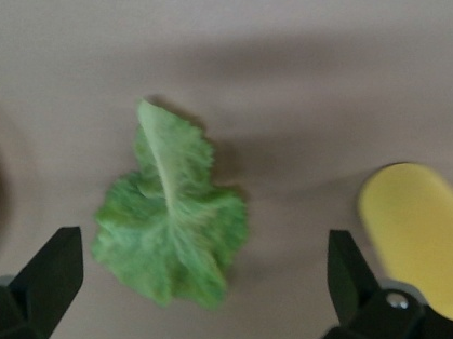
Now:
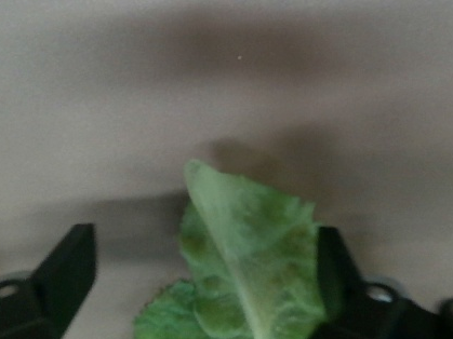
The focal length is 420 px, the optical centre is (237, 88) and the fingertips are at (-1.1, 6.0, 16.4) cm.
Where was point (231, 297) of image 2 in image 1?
[158, 177]
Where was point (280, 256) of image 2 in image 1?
[181, 152]
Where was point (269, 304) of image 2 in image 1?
[175, 179]
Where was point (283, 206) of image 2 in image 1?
[182, 126]
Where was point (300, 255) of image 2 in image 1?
[191, 153]
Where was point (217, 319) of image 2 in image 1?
[149, 187]
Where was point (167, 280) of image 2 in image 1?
[125, 169]
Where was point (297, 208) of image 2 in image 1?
[190, 128]
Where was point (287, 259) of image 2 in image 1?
[184, 155]
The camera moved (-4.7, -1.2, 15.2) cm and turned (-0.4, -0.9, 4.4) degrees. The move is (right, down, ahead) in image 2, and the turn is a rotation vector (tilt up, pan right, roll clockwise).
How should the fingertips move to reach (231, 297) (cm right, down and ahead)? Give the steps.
Match in image 1: (158, 177)
Lens distortion: small
Corrected for the turn = (158, 177) rotated by (0.4, 0.9, -4.4) degrees = (172, 179)
Parallax in y = 179 - 297 = -118 px
Pixels from centre = 179 - 88 = 91 px
Depth = (focal length * move down - pixels from centre * move ahead) / parallax = (420 * (-1.2) - 91 * 15.2) / (-118) = (-504 - 1383.2) / (-118) = -1887.2 / (-118) = 16.0 cm
Right of the camera = (x - centre x) * depth / focal length = (231 - 237) * 16.0 / 420 = -0.2 cm
Down from the camera = (y - centre y) * depth / focal length = (297 - 88) * 16.0 / 420 = 8.0 cm
Offset = (right, down, depth) - fingertips = (-0.2, 8.0, 16.0) - (-1.1, 6.0, 16.4) = (0.9, 2.0, -0.4) cm
Between the fingers? no
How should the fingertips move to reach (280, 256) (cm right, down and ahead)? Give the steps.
Match in image 1: (181, 152)
Lens distortion: small
Corrected for the turn = (181, 152) rotated by (0.4, 0.9, -4.4) degrees = (193, 153)
Parallax in y = 153 - 256 = -103 px
Pixels from centre = 153 - 88 = 65 px
Depth = (focal length * move down - pixels from centre * move ahead) / parallax = (420 * (-1.2) - 65 * 15.2) / (-103) = (-504 - 988) / (-103) = -1492 / (-103) = 14.5 cm
Right of the camera = (x - centre x) * depth / focal length = (280 - 237) * 14.5 / 420 = 1.5 cm
Down from the camera = (y - centre y) * depth / focal length = (256 - 88) * 14.5 / 420 = 5.8 cm
Offset = (right, down, depth) - fingertips = (1.5, 5.8, 14.5) - (-1.1, 6.0, 16.4) = (2.6, -0.2, -1.9) cm
Between the fingers? maybe
